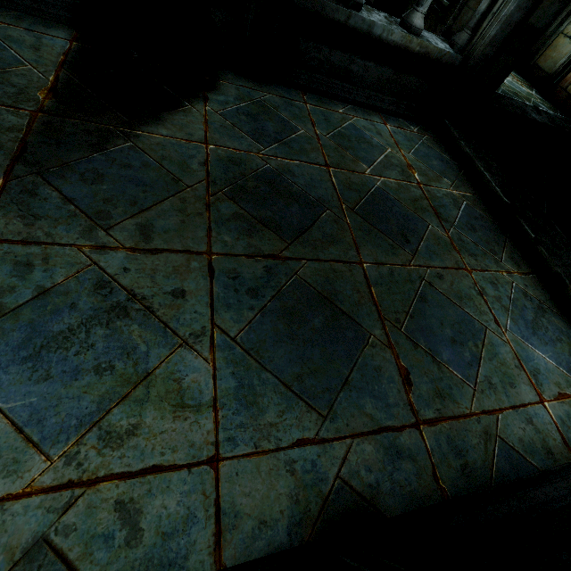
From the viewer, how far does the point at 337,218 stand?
2.89 metres

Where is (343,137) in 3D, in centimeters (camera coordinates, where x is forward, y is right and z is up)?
(382, 78, 197)

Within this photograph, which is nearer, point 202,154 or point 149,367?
point 149,367

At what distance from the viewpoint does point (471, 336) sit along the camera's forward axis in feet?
8.50

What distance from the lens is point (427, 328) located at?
2.48 m

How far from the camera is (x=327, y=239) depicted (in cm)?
268

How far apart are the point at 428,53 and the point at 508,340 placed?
404 cm

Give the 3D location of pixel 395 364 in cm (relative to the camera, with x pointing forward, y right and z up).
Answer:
(218, 84, -60)

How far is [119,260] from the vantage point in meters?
1.93

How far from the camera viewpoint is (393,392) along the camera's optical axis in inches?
80.7

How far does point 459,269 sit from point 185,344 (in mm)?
2866

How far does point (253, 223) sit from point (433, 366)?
1.89 meters

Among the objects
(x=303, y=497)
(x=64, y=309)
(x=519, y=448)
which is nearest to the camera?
(x=303, y=497)

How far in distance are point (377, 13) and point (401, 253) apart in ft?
11.8

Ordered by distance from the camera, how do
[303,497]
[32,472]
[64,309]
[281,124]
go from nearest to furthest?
[32,472] < [303,497] < [64,309] < [281,124]

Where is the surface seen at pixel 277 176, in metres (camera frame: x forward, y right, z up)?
(2.94, -0.09, 1.13)

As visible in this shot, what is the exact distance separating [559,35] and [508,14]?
4.71 meters

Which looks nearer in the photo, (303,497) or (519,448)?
(303,497)

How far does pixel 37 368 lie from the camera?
4.86ft

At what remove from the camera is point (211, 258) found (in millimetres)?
2166

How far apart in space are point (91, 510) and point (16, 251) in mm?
1528

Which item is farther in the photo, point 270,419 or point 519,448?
point 519,448

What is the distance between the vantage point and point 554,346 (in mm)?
2885
